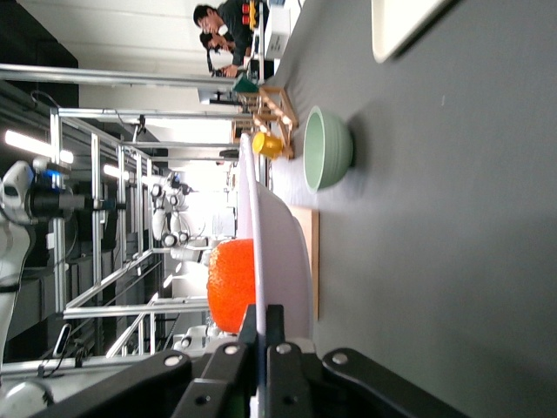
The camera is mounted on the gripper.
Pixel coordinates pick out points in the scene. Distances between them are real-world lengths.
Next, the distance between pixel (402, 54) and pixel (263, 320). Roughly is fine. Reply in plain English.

Roughly 35 centimetres.

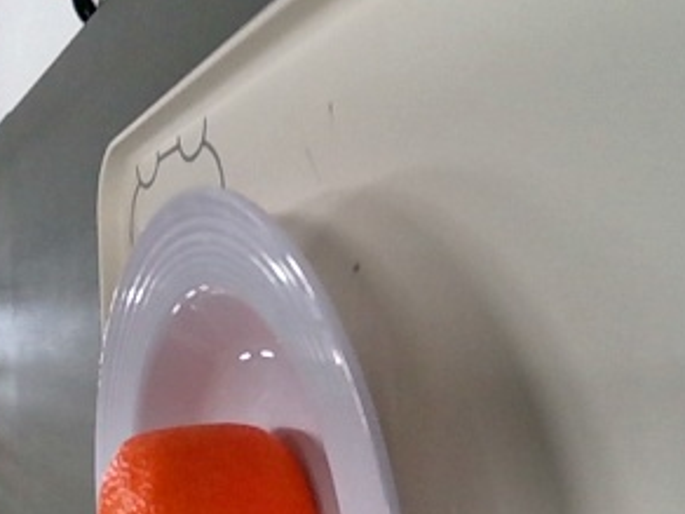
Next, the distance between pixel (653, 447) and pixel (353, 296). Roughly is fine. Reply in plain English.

Roughly 11 centimetres.

